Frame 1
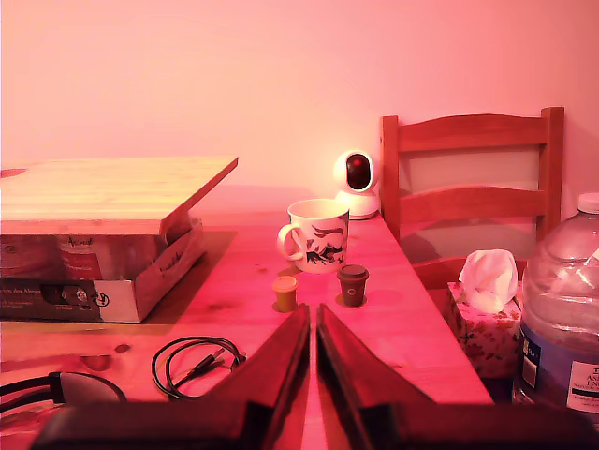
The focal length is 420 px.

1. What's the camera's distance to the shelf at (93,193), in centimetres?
43.5 cm
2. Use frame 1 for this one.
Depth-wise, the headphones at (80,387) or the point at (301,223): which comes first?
the headphones at (80,387)
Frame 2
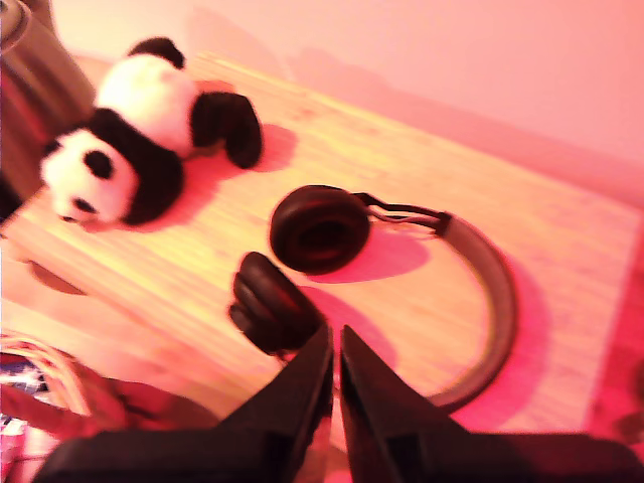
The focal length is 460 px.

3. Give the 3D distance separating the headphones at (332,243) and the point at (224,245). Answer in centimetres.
9.4 cm
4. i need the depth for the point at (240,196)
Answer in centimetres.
39.1 cm
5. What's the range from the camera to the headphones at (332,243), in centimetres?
32.6 cm
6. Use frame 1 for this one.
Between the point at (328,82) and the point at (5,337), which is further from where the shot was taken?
the point at (328,82)
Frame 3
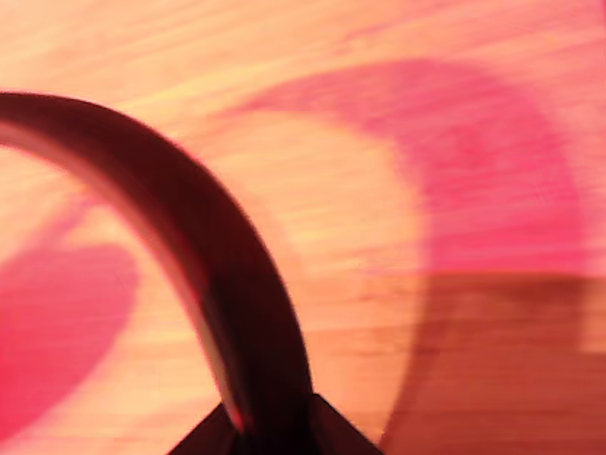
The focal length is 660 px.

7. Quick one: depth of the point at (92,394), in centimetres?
19.5 cm
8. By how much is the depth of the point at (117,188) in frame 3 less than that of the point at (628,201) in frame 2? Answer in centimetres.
45.9 cm
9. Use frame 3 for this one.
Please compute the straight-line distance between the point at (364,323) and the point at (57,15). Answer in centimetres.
18.3 cm
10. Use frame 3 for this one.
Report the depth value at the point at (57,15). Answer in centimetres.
26.3 cm
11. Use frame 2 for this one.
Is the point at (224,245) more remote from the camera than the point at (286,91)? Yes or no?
no
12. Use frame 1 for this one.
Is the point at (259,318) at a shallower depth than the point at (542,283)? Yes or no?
yes
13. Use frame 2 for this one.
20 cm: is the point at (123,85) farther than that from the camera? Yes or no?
yes
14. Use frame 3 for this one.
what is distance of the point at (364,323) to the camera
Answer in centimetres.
16.5 cm
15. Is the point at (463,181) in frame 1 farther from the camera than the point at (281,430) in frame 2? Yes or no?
yes
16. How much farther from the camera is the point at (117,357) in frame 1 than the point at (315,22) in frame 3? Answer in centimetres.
20.2 cm
